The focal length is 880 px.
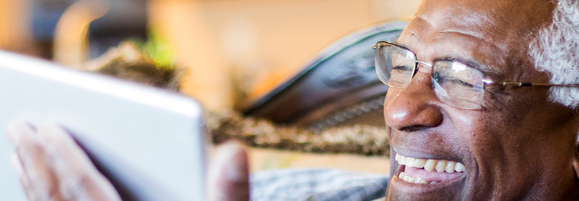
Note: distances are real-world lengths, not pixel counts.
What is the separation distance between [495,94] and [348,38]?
658 mm

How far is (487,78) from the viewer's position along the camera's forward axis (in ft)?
3.36

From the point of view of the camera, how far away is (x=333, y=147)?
141 centimetres

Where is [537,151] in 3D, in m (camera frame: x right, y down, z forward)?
(0.29, 0.06, 1.05)

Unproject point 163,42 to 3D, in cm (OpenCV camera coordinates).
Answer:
(-32, -15, 221)

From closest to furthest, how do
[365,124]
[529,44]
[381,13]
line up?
[529,44]
[365,124]
[381,13]

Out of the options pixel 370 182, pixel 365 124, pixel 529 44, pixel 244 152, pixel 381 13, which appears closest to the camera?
pixel 244 152

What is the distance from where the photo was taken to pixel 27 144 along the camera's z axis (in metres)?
0.63

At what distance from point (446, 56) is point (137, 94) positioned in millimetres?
558

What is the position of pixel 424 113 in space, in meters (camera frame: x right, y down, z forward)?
(0.16, 0.02, 1.04)

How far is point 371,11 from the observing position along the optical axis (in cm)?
450

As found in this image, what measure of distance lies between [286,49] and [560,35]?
3.75 meters

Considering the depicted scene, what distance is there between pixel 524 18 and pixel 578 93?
11 cm

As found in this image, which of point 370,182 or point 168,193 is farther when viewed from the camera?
point 370,182

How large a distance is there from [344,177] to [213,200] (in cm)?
74

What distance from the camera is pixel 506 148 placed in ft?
3.40

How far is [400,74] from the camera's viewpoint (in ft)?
3.69

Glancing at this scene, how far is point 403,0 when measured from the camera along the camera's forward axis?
439 centimetres

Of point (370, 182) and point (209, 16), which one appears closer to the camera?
point (370, 182)

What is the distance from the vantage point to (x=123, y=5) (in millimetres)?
5243

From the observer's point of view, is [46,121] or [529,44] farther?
[529,44]

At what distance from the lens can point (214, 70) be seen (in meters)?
5.04

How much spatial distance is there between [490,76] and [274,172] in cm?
41
